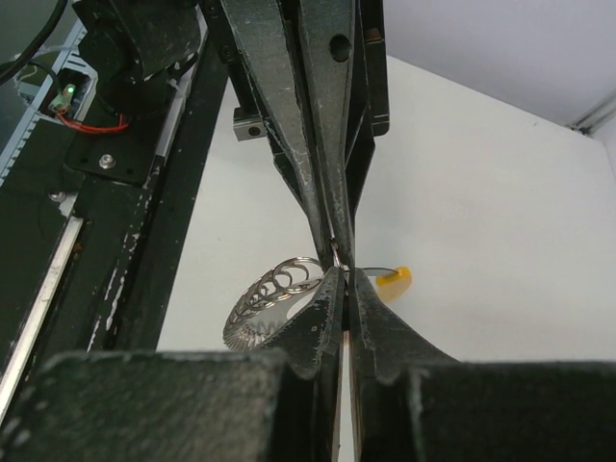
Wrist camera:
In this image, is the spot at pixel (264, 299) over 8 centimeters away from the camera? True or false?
True.
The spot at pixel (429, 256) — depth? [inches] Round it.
About 20 inches.
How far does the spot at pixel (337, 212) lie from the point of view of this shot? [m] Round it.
Around 0.15 meters.
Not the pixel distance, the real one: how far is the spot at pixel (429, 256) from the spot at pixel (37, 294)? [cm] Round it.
That's roughly 40 centimeters.
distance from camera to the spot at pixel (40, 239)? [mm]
Looks like 379 millimeters.
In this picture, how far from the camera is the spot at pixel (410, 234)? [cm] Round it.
About 51 centimeters.
